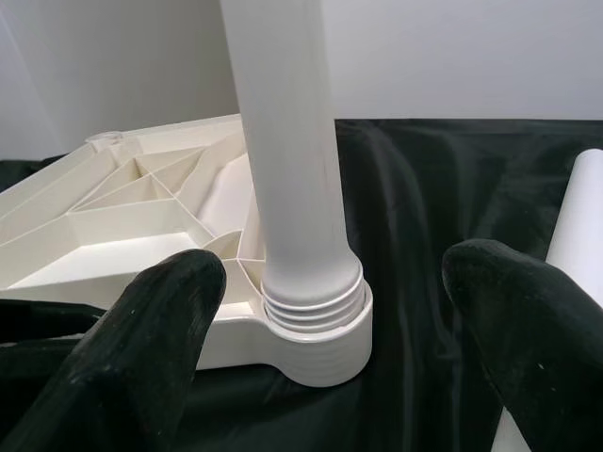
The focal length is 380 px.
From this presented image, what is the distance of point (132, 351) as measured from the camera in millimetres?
61

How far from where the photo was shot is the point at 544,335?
6.5 centimetres

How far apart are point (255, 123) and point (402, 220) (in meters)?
0.194

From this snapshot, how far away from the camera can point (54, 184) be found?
0.374m

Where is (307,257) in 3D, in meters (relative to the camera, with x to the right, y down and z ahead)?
(0.003, 0.016, 0.171)

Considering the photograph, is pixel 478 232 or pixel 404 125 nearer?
pixel 478 232

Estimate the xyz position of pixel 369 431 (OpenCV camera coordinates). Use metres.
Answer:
(0.029, 0.090, 0.164)

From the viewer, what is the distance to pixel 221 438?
0.170 m

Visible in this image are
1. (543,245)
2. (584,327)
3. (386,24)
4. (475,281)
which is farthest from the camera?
(386,24)

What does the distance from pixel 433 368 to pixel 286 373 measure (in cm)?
7.2

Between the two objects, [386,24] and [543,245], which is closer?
[543,245]

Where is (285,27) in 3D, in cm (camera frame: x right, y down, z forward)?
(-0.6, -6.7, 13.2)

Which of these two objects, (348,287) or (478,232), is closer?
(348,287)

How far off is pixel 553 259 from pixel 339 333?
0.134m

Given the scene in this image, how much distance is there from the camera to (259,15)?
0.425 feet

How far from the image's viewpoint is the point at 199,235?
0.315 meters

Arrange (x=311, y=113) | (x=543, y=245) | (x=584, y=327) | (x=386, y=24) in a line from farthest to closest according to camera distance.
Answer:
(x=386, y=24), (x=543, y=245), (x=311, y=113), (x=584, y=327)

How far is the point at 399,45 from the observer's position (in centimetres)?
49.9

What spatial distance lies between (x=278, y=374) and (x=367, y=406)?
0.161 feet

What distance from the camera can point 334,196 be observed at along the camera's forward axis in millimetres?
166

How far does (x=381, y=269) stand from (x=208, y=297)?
17.9 centimetres

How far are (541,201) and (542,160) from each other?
0.321 ft

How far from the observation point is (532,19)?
41.8 cm
